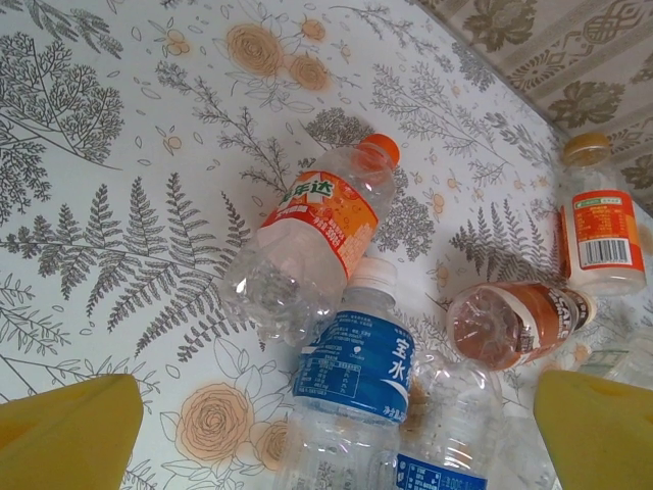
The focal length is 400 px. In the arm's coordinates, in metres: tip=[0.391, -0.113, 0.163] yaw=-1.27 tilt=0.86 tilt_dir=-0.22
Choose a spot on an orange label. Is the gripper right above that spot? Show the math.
Orange label: at (320, 199)
Going straight down, the gripper lands at: (203, 371)
Error right in the picture ≈ 0.043 m
Error up in the picture ≈ 0.087 m
Picture right, in the arm's axes = (cos(yaw), sin(yaw)) = (cos(-1.27), sin(-1.27)) = (0.296, -0.955)
Picture up, in the arm's axes = (-sin(yaw), cos(yaw)) = (0.955, 0.296)
Move = error right * picture right + error up * picture up = 0.043 * (0.296, -0.955) + 0.087 * (0.955, 0.296) = (0.096, -0.015) m
New position = tip + move = (0.391, -0.113) + (0.096, -0.015) = (0.487, -0.128) m
Length of the move = sqrt(0.096^2 + (-0.015)^2) = 0.097 m
Lined up (within 0.02 m)? 0.097 >= 0.02, so no
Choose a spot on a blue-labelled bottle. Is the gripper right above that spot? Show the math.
Blue-labelled bottle: at (352, 383)
Going straight down, the gripper lands at: (203, 371)
Error right in the picture ≈ 0.058 m
Error up in the picture ≈ -0.005 m
Picture right, in the arm's axes = (cos(yaw), sin(yaw)) = (cos(-1.27), sin(-1.27)) = (0.296, -0.955)
Picture up, in the arm's axes = (-sin(yaw), cos(yaw)) = (0.955, 0.296)
Move = error right * picture right + error up * picture up = 0.058 * (0.296, -0.955) + (-0.005) * (0.955, 0.296) = (0.012, -0.057) m
New position = tip + move = (0.391, -0.113) + (0.012, -0.057) = (0.403, -0.170) m
Length of the move = sqrt(0.012^2 + (-0.057)^2) = 0.058 m
Lined up (within 0.02 m)? 0.058 >= 0.02, so no
